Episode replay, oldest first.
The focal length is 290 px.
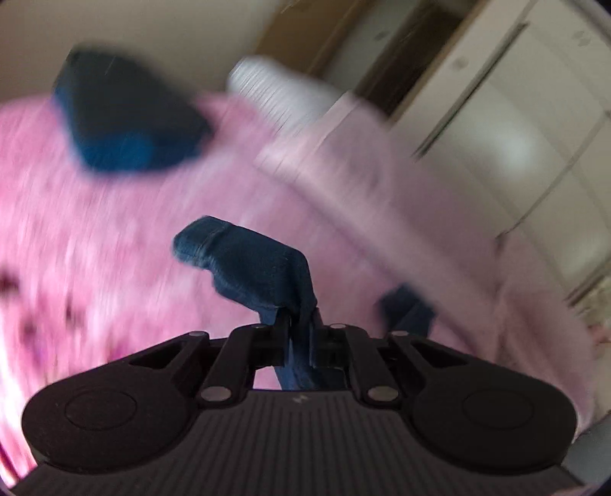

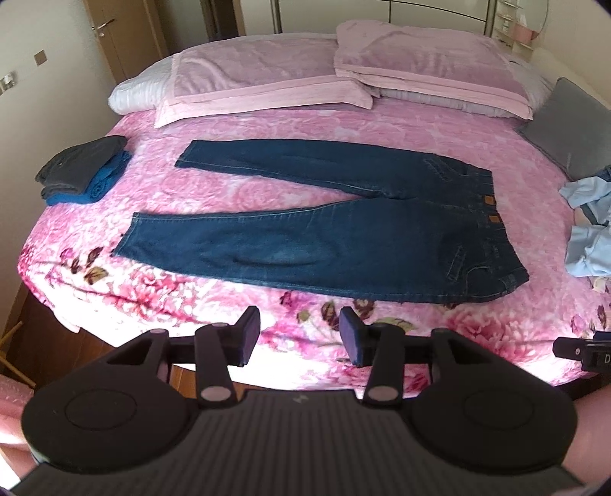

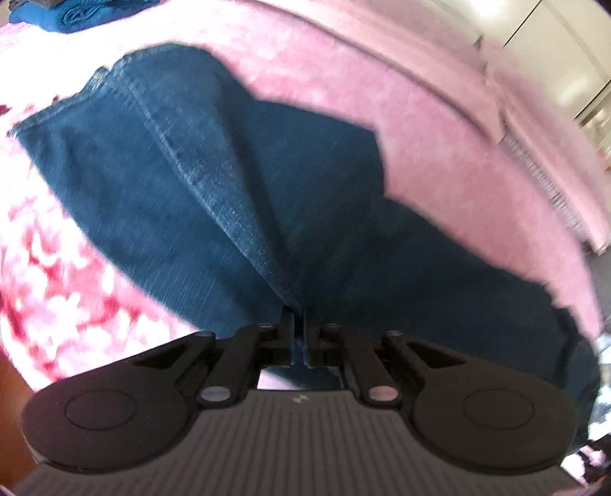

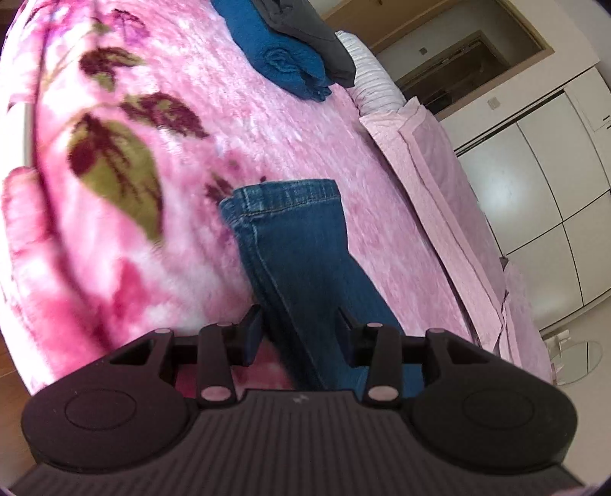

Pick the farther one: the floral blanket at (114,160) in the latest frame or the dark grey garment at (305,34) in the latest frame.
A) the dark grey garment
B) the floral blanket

A) the dark grey garment

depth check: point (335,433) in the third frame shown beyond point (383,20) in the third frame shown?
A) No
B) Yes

A) No

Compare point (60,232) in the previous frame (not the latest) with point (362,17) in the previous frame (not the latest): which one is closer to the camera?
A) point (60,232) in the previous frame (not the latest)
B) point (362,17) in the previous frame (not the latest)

A) point (60,232) in the previous frame (not the latest)

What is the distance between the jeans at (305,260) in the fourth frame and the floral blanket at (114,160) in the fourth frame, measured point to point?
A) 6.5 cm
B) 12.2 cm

B) 12.2 cm

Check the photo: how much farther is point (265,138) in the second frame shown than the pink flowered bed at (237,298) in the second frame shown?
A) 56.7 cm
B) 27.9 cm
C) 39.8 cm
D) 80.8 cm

B) 27.9 cm

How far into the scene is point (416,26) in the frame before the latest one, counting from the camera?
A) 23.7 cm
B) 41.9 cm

B) 41.9 cm

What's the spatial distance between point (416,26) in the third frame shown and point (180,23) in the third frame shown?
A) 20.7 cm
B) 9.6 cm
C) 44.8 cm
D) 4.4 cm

C) 44.8 cm

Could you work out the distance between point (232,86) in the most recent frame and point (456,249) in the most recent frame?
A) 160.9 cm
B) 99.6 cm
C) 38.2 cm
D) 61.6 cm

D) 61.6 cm

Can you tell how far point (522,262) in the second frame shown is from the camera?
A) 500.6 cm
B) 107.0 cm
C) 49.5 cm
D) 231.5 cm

C) 49.5 cm

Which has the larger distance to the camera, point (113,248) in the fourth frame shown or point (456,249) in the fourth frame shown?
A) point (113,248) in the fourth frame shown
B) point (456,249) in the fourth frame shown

B) point (456,249) in the fourth frame shown

